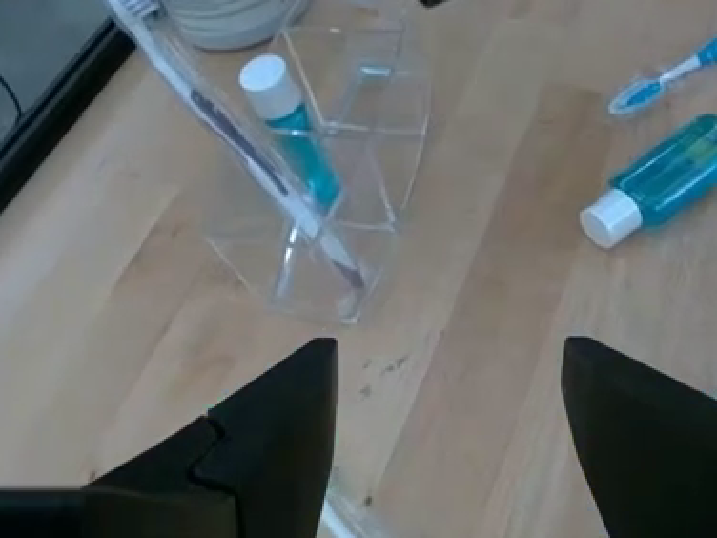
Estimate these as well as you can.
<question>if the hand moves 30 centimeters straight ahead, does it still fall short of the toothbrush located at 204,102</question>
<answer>no</answer>
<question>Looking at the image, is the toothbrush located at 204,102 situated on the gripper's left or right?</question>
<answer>Easy: left.</answer>
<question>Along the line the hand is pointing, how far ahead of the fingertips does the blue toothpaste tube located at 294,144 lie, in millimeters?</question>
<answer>Approximately 208 millimeters.</answer>
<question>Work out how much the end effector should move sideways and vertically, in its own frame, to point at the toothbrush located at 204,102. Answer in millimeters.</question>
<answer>You'd move 92 millimeters to the left and 24 millimeters up.</answer>
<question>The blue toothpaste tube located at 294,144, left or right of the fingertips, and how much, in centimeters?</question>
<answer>Probably 5.8 centimeters to the left.</answer>
